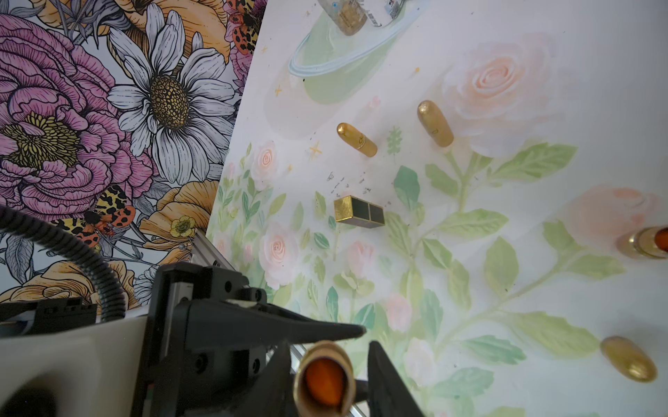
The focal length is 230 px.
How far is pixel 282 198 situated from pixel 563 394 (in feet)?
1.340

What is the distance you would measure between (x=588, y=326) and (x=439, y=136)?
0.623 feet

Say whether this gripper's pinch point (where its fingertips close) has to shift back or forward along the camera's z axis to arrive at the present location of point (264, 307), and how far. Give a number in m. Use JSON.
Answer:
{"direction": "forward", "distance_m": 0.054}

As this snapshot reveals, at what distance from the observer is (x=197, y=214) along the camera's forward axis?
0.647m

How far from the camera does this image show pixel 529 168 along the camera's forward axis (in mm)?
215

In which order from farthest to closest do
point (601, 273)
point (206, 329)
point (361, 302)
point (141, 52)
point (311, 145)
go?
1. point (141, 52)
2. point (311, 145)
3. point (361, 302)
4. point (601, 273)
5. point (206, 329)

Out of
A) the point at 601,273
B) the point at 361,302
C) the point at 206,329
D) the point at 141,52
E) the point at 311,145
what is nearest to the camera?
the point at 206,329

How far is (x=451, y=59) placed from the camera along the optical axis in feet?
0.888

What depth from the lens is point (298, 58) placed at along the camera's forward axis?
1.510 feet

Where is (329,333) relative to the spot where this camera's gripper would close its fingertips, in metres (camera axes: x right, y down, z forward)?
(0.000, 0.000, 0.014)

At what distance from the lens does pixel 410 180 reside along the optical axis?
0.285 metres

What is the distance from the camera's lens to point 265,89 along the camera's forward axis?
0.523m

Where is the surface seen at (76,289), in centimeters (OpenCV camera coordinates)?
(-56.2, 14.9, 52.0)

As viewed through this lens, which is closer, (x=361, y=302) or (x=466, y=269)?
(x=466, y=269)

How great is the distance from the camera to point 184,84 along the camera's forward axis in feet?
1.770

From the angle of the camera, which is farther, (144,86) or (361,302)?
(144,86)

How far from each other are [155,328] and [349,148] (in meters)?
0.304

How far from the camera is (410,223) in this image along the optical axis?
278 mm

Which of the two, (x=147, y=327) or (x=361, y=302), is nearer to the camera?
(x=147, y=327)

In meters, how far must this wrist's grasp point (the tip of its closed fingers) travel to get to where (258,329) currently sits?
0.035

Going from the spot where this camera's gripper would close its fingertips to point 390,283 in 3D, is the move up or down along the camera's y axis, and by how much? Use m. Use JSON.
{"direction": "down", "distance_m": 0.024}

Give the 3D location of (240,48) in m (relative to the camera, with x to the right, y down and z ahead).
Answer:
(-0.224, -0.404, 0.596)

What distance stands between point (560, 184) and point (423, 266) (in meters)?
0.136

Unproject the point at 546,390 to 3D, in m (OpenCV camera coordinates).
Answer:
(0.180, 0.132, 0.191)

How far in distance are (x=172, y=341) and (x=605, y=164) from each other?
316mm

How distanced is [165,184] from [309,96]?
16.30 inches

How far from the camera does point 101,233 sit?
20.37 inches
